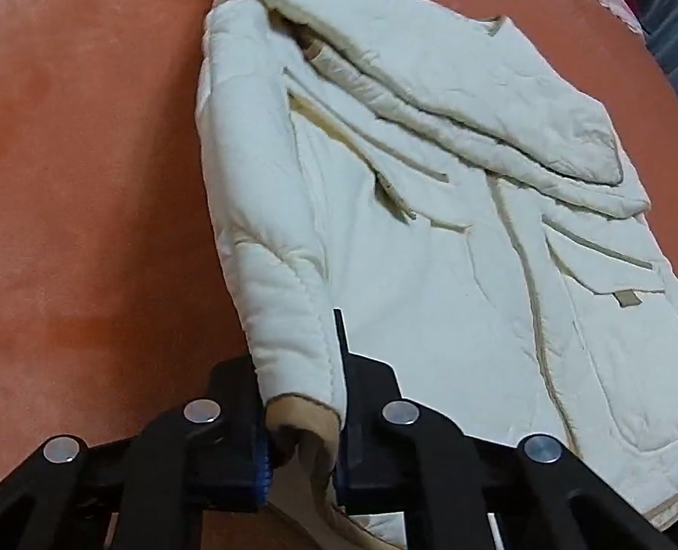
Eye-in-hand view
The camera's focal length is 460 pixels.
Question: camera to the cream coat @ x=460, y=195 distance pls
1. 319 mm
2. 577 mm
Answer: 1

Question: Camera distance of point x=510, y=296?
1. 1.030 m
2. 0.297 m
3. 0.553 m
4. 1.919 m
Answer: 2

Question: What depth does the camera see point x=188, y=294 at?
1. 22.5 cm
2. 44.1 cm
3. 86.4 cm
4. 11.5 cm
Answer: 1

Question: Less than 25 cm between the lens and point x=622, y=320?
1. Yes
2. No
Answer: 2

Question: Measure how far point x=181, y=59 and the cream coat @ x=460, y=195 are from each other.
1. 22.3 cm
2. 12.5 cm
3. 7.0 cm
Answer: 1

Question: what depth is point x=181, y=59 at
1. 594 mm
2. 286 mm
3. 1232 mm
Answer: 2

